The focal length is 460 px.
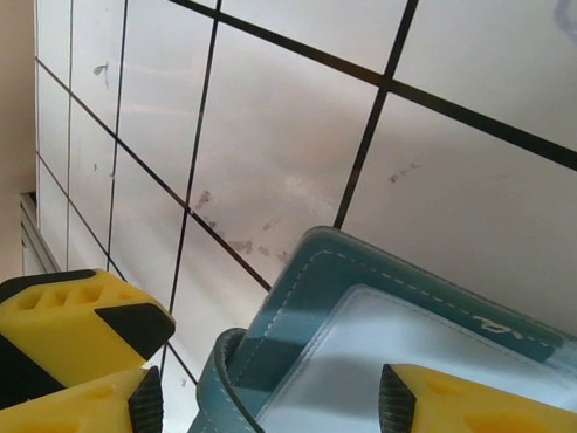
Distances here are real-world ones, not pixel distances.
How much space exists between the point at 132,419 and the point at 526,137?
110 mm

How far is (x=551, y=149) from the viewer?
0.378 ft

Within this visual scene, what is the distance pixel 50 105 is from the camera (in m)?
0.423

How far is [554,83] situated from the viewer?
0.370 ft

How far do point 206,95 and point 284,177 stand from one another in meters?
0.067

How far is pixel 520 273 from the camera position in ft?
0.409

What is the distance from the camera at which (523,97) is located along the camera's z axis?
0.388 ft

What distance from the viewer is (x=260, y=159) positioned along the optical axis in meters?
0.199

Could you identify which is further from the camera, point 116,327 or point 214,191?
point 214,191

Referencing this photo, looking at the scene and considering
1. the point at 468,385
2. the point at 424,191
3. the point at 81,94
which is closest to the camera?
the point at 468,385

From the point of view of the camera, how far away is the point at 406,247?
15.0 centimetres

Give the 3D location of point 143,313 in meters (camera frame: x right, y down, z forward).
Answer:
(-0.051, 0.034, 0.160)

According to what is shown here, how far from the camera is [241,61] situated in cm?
20.0

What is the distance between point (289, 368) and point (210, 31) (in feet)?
0.541

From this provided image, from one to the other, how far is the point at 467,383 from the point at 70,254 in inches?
17.26

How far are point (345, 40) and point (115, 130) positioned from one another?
21.0cm

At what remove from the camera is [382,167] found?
0.502 ft

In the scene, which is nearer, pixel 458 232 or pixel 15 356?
pixel 458 232

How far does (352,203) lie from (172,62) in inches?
5.49

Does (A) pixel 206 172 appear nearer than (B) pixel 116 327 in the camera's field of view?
No

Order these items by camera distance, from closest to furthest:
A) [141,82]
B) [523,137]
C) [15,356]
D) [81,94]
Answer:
[523,137]
[15,356]
[141,82]
[81,94]

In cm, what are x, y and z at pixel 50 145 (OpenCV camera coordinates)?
(-23.5, -7.0, 44.2)

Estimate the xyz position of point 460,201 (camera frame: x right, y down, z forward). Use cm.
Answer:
(4.9, -0.4, 13.4)
